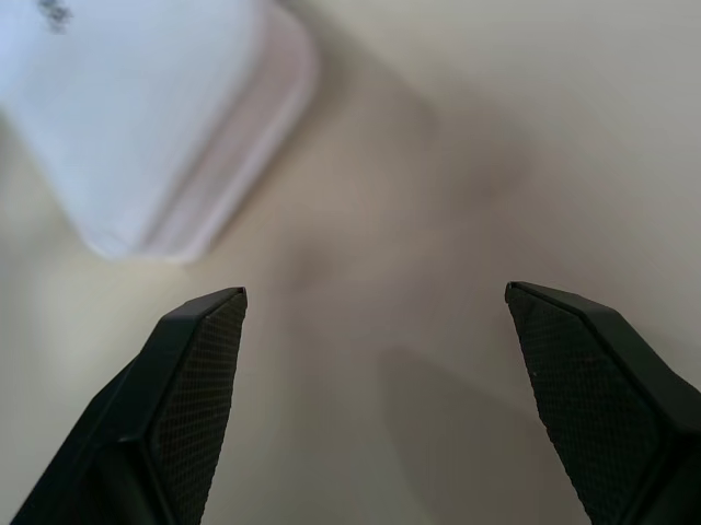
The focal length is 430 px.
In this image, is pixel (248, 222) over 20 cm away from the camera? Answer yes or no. no
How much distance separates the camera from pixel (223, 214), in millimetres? approx. 135 mm
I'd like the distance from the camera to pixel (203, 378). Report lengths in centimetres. approx. 7.2 cm
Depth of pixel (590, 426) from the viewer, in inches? approx. 2.7 in
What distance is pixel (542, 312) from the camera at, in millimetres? approx. 86 mm
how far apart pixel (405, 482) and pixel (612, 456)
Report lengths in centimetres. approx. 4.9 cm
